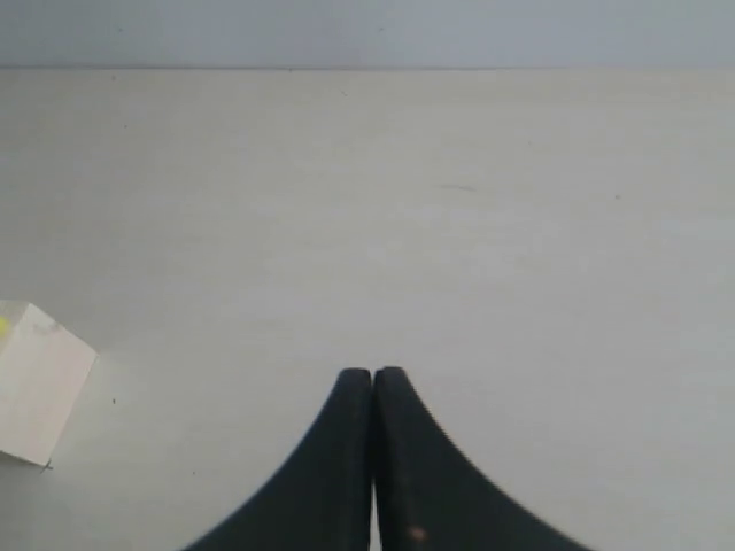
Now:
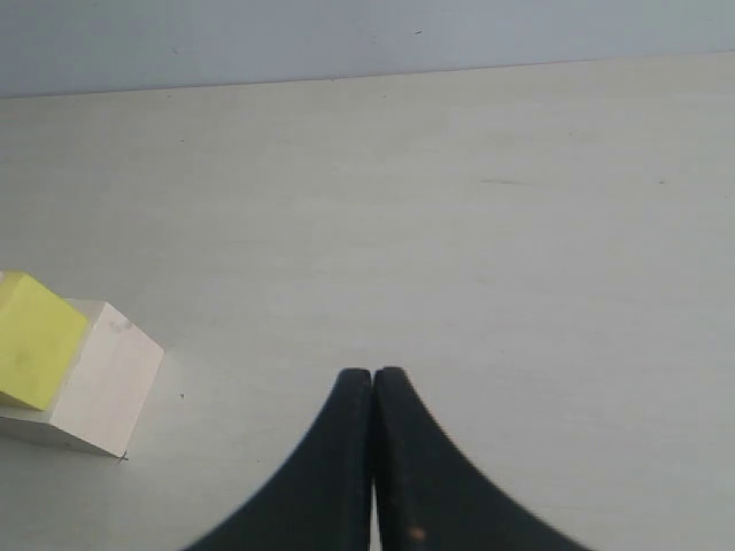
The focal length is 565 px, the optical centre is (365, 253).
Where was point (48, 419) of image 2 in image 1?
out of view
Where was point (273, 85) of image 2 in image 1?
[226, 73]
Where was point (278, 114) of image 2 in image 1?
[230, 104]
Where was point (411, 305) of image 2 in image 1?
[360, 312]
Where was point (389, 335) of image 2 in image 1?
[337, 343]
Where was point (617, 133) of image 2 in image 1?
[571, 145]
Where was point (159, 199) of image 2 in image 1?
[97, 188]
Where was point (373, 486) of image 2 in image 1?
on the gripper
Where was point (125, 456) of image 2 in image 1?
[49, 465]
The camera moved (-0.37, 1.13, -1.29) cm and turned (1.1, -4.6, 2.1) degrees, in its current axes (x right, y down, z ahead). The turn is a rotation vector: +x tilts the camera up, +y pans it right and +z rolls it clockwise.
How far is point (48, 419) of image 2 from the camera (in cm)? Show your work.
Same point in image 1: out of view, so can't triangulate
Depth ≈ 33.0 cm
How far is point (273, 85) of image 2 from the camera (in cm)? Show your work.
Same point in image 1: (226, 73)
Lens distortion: small
Without the rotation = (226, 73) rotated by (-1.1, 4.6, -2.1) degrees = (268, 92)
Disparity in y = 92 - 85 = 7 px, too small to triangulate
Depth ≈ 59.8 cm
